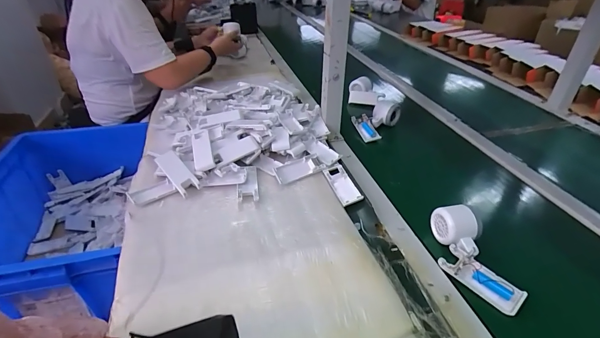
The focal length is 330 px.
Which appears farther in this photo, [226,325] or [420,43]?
[420,43]

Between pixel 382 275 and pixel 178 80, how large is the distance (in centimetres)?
85.8

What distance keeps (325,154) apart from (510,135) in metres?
0.52

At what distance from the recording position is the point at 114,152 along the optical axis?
3.115 feet

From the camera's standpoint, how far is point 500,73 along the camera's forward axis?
3.917ft

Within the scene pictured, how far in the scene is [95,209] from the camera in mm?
896

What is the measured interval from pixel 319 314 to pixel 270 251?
12.7 cm

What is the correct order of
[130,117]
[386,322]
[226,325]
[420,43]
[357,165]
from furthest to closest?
[420,43] > [130,117] > [357,165] > [386,322] > [226,325]

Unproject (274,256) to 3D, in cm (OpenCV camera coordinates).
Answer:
(-3.8, 12.9, 48.3)

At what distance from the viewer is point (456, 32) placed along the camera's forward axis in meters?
1.51

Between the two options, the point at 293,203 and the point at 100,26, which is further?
the point at 100,26

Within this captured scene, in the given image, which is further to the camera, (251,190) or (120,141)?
(120,141)

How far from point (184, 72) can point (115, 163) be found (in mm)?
340

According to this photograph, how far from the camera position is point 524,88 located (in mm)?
1086

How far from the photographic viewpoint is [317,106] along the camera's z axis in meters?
0.79

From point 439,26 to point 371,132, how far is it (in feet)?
3.98

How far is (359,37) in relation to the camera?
2191mm

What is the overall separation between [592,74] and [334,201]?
1054 millimetres

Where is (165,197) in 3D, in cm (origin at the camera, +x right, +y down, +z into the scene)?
(-24.0, 5.2, 58.5)

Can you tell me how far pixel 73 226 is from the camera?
0.89m

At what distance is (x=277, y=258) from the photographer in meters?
0.48

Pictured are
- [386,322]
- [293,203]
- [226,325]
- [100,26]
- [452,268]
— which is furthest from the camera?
[100,26]

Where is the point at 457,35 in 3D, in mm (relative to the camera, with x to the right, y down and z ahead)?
(719, -609, 1492)
